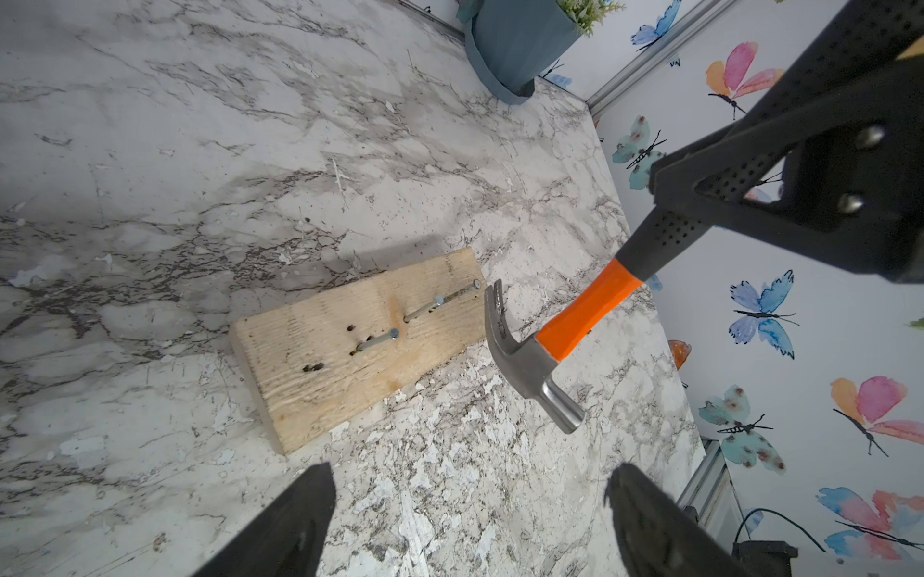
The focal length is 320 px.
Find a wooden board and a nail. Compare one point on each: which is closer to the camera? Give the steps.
Wooden board: pixel (300, 335), depth ≈ 20.5 cm
Nail: pixel (438, 301), depth ≈ 27.2 cm
Depths: 20.5 < 27.2
Closer: wooden board
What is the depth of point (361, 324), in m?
0.23
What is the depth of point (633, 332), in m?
0.56
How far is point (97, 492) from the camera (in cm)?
16.4
